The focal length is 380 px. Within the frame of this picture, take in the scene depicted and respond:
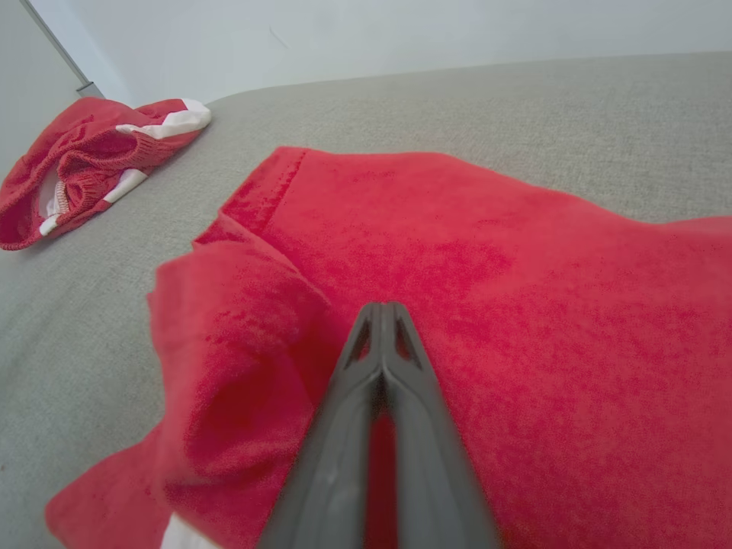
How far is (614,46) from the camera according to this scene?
0.372m

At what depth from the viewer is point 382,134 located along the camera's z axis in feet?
0.799

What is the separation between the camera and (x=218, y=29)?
65.3 cm

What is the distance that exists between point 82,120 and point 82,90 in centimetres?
71.7

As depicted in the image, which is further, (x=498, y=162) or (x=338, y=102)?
(x=338, y=102)

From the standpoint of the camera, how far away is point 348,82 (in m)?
0.364

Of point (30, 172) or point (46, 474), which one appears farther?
point (30, 172)

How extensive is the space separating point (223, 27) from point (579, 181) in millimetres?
705

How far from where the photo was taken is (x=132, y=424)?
161mm

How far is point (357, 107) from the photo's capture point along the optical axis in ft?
0.966

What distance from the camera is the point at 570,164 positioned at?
16.6 cm

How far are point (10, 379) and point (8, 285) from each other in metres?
0.128

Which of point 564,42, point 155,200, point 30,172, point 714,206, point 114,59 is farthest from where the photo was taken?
point 114,59

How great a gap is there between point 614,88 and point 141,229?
32.0 cm

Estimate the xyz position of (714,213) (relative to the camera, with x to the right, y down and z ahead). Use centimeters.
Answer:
(12.8, -2.3, 12.4)

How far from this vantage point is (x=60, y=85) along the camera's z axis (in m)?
0.864

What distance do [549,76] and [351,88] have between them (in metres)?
0.173

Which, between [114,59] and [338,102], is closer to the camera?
[338,102]

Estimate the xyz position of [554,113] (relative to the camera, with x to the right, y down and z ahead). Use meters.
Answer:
(0.107, -0.091, 0.202)

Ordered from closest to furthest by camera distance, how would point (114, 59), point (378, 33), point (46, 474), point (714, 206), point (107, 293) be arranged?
point (714, 206) < point (46, 474) < point (107, 293) < point (378, 33) < point (114, 59)

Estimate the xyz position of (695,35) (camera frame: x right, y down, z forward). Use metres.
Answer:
(0.323, -0.236, 0.327)

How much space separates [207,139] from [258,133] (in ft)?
0.217

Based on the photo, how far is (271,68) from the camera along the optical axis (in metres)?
0.655
